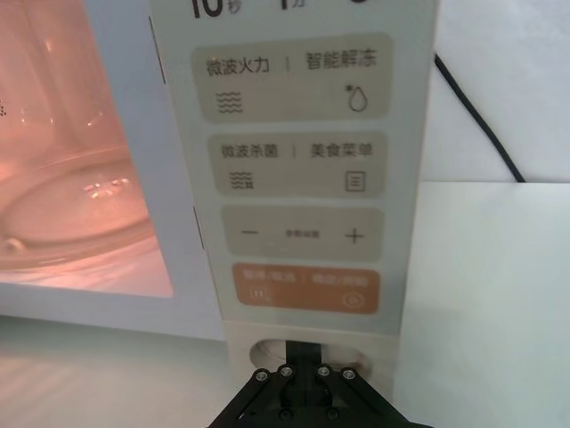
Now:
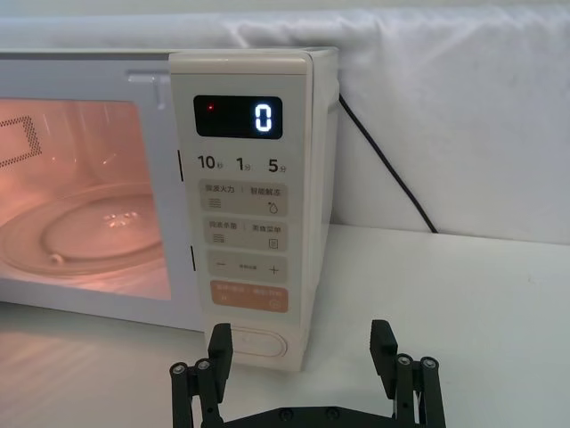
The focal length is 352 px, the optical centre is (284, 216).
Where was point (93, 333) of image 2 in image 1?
[69, 347]
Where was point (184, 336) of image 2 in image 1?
[199, 346]
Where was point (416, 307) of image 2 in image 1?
[532, 283]
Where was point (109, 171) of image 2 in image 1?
[95, 135]
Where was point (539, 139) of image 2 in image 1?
out of view
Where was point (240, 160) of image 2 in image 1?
out of view
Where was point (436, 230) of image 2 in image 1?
[523, 178]
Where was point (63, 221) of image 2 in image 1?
[32, 196]
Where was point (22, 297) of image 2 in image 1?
out of view
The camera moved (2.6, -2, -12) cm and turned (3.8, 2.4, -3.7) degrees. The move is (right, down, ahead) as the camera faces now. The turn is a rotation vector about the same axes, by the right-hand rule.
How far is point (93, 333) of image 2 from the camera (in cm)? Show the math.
In image 1: (69, 347)
Lens distortion: small
Without the rotation = (69, 347) rotated by (-3.8, -2.4, 3.7) degrees = (33, 363)
Parallax in x = 33 − 93 = -60 px
Pixels from centre = 33 − 284 = -251 px
Depth = (focal length × move right − pixels from centre × move ahead) ÷ parallax = (352 × 2.6 − (-251) × (-12)) ÷ (-60) = (915.2 − 3012) ÷ (-60) = -2096.8 ÷ (-60) = 34.9 cm
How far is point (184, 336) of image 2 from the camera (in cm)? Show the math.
In image 1: (199, 346)
Lens distortion: small
Without the rotation = (199, 346) rotated by (-3.8, -2.4, 3.7) degrees = (171, 368)
Parallax in y = 368 − 336 = 32 px
Pixels from centre = 368 − 216 = 152 px
Depth = (focal length × move down − pixels from centre × move ahead) ÷ parallax = (352 × (-2) − 152 × (-12)) ÷ 32 = (-704 − (-1824)) ÷ 32 = 1120 ÷ 32 = 35.0 cm
